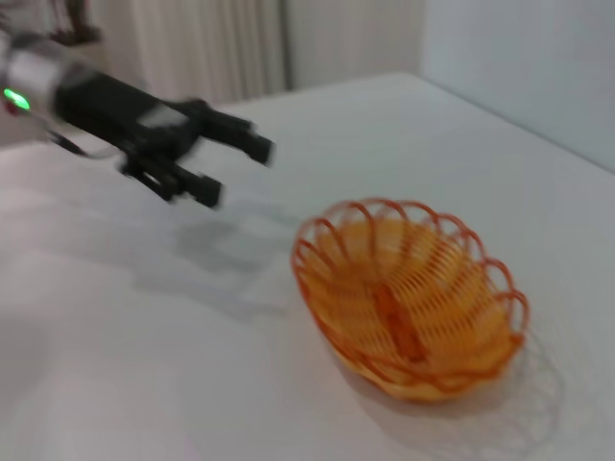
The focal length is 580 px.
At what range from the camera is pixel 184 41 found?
5.458 feet

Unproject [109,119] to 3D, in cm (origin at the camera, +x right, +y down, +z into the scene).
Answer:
(-13.9, -7.6, 39.9)

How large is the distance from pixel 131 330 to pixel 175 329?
31mm

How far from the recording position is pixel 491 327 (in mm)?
364

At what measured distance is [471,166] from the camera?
577mm

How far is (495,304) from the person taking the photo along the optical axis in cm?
37.7

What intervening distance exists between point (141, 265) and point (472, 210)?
0.921 feet

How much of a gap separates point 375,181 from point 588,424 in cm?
30.4

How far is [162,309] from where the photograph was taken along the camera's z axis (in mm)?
418

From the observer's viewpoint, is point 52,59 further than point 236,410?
Yes

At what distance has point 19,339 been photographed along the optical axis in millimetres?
401

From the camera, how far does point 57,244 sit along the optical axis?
0.505m

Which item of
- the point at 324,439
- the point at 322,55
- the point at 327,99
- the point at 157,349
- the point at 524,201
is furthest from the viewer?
the point at 322,55

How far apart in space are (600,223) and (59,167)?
54.2 cm

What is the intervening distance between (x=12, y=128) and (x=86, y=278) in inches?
85.78

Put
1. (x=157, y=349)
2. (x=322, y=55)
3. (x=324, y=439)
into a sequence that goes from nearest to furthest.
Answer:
(x=324, y=439), (x=157, y=349), (x=322, y=55)

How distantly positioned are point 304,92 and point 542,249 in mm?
449

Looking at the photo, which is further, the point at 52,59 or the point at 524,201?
the point at 524,201

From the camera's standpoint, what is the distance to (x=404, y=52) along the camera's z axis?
1.217 metres

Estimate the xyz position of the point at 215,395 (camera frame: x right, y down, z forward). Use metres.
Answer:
(-0.058, 0.097, 0.346)

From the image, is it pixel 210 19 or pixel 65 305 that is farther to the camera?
pixel 210 19

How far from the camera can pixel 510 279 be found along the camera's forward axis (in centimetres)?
41.5

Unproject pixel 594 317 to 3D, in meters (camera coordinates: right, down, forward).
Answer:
(0.183, 0.056, 0.384)
